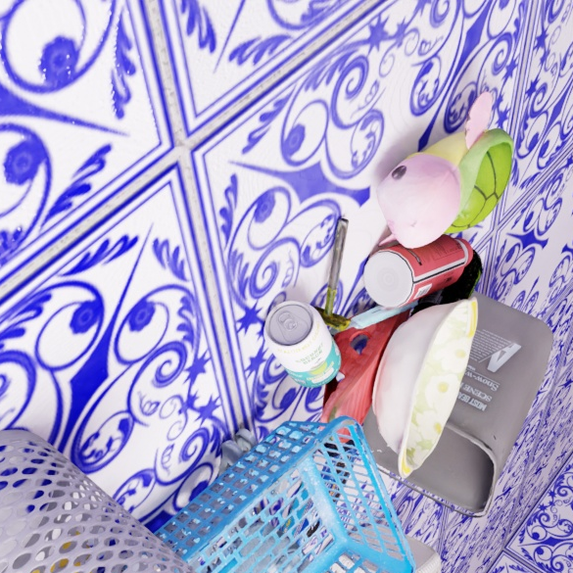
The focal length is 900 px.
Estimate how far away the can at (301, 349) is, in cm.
84.0
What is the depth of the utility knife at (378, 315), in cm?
92.6
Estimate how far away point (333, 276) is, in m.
0.837
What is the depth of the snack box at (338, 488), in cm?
114.4
